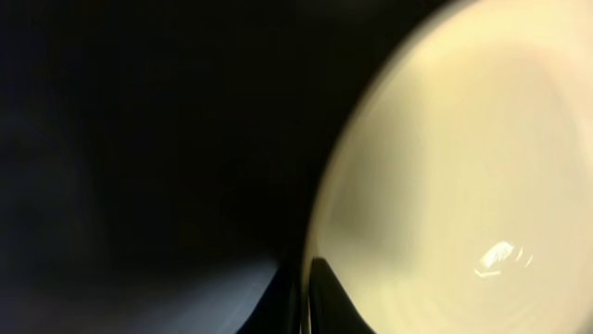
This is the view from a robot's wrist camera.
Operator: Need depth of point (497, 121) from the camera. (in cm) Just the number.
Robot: 11.3
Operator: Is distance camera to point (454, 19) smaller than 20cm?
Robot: Yes.
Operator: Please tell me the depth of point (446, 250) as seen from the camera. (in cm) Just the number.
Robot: 11.7
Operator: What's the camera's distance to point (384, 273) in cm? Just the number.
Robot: 11.2
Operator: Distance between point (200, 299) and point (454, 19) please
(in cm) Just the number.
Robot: 12.7
